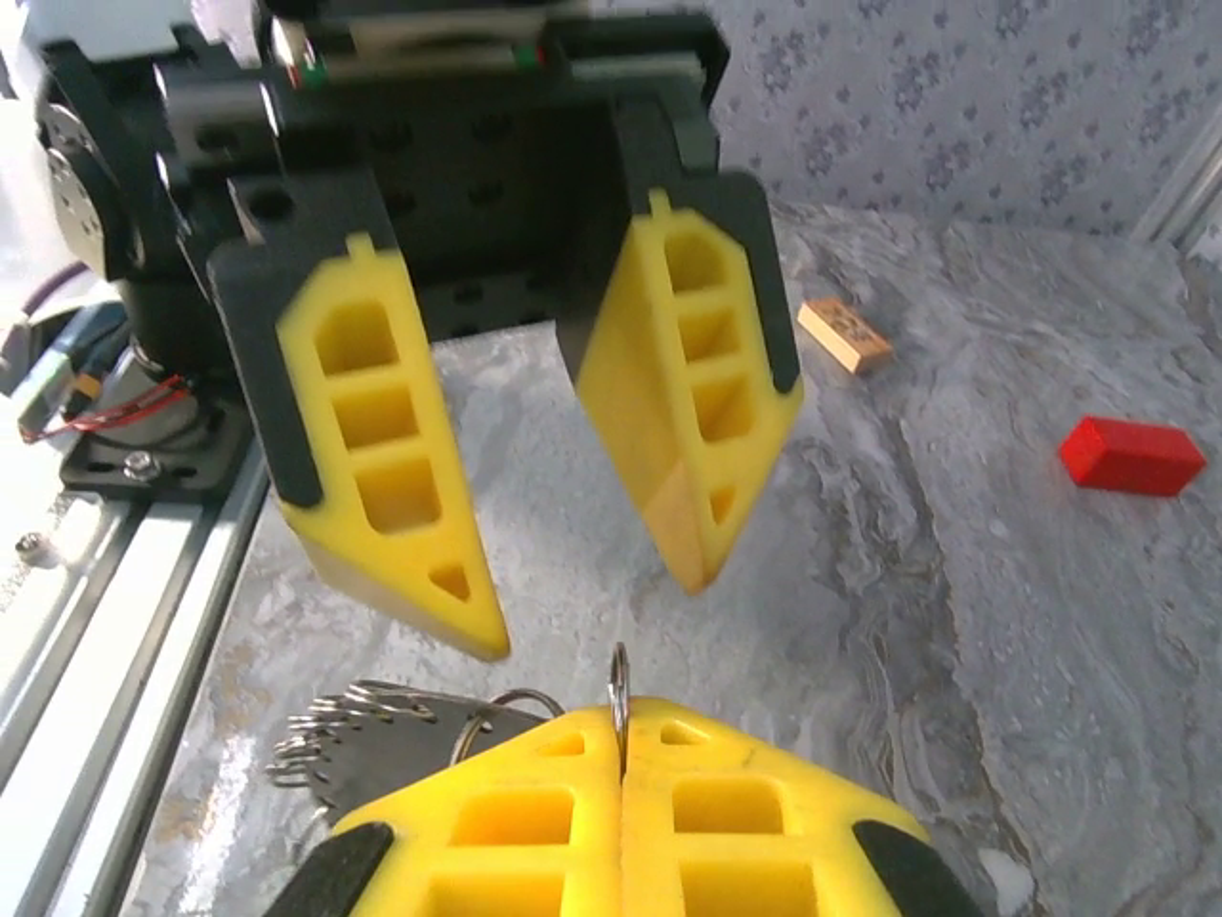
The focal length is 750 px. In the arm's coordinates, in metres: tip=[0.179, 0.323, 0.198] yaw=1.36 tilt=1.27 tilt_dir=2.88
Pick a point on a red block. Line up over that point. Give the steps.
Red block: pixel (1110, 453)
Spot straight below the gripper: below the picture
Error right in the picture ≈ 0.296 m
Error up in the picture ≈ 0.251 m
Picture right, in the arm's axes = (cos(yaw), sin(yaw)) = (cos(1.36), sin(1.36)) = (0.209, 0.978)
Picture up, in the arm's axes = (-sin(yaw), cos(yaw)) = (-0.978, 0.209)
Move = error right · picture right + error up · picture up = 0.296 · (0.209, 0.978) + 0.251 · (-0.978, 0.209) = (-0.184, 0.342) m
Goal = tip + move = (0.179, 0.323) + (-0.184, 0.342) = (-0.005, 0.665) m
Length of the move = √((-0.184)² + 0.342²) = 0.388 m
Lined up before the move (within 0.02 m)? 0.388 ≥ 0.02, so no
